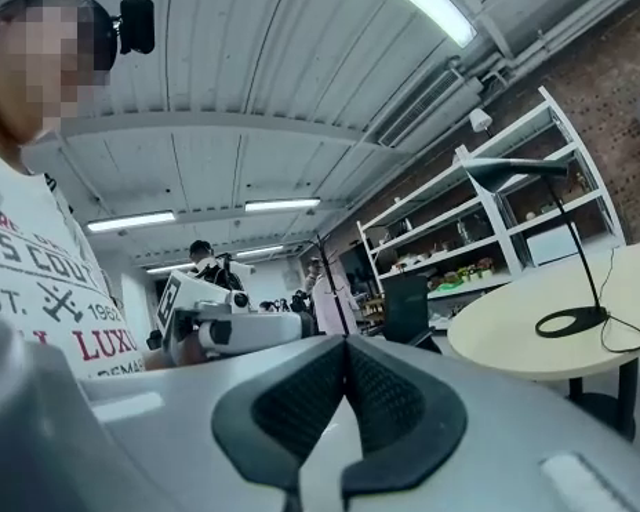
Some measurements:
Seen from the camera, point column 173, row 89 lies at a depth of 1.3 m.
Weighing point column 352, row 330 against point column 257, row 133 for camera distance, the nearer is point column 257, row 133.
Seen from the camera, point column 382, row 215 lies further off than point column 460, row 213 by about 0.9 m.
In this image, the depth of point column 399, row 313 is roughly 1.4 m.
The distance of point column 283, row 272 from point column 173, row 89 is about 4.8 m.
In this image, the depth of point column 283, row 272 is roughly 5.7 m.
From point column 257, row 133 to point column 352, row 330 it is 2.5 m.
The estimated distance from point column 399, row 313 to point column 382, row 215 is 1.7 m.
